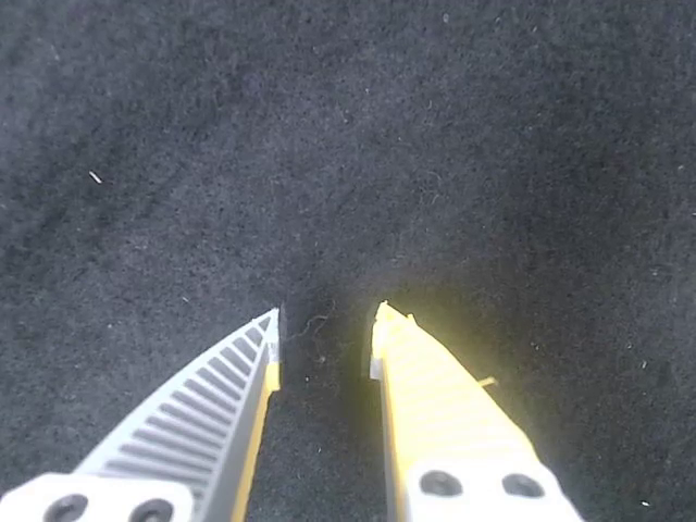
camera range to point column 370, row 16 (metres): 0.129
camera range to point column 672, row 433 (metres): 0.156
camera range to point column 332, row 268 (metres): 0.139
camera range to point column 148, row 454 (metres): 0.081
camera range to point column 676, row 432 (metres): 0.156
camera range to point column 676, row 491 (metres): 0.160
